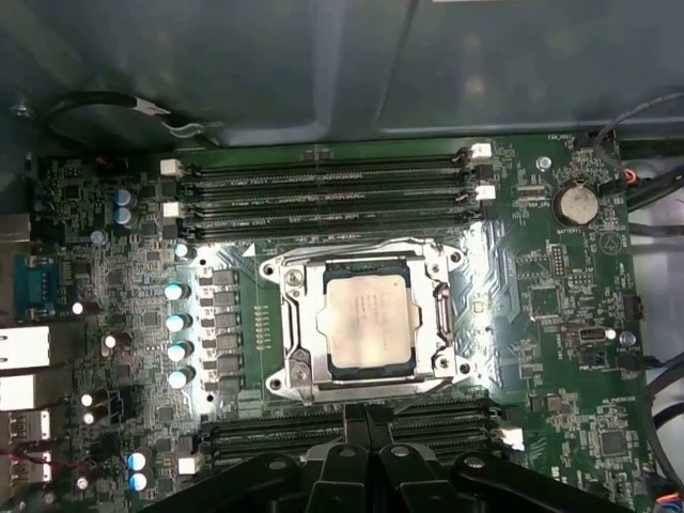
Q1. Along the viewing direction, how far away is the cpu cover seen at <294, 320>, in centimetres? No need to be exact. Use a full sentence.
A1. Seen from the camera, the cpu cover seen at <294, 320> lies at a depth of 20 cm.

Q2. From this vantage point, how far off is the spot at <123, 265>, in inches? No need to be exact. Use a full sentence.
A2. Looking through the camera, the spot at <123, 265> is about 8 in away.

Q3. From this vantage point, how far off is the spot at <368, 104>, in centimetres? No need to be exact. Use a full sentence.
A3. In camera coordinates, the spot at <368, 104> has a depth of 18 cm.

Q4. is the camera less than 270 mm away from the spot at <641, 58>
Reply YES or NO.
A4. YES

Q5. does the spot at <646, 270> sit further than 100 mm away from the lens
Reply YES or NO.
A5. YES

